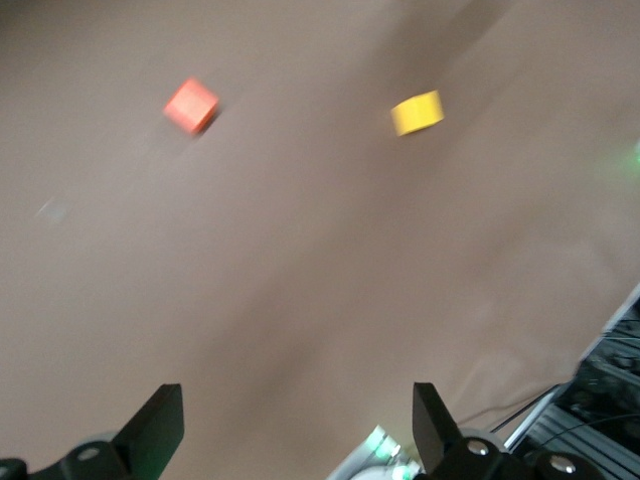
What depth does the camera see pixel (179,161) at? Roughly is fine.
60 centimetres

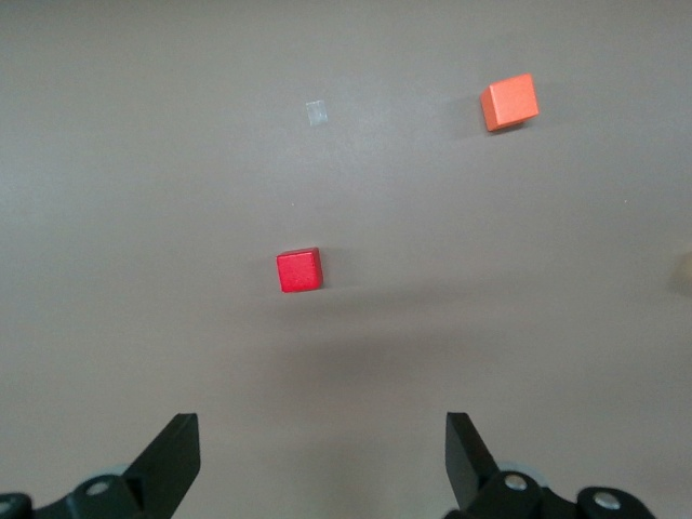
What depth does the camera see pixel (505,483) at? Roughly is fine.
10 centimetres

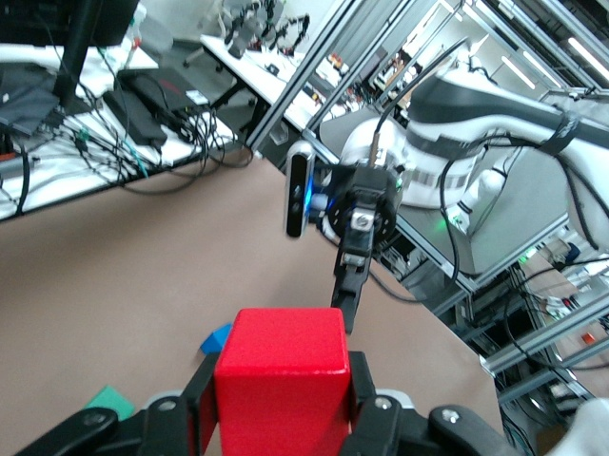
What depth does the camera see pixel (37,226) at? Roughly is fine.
64 centimetres

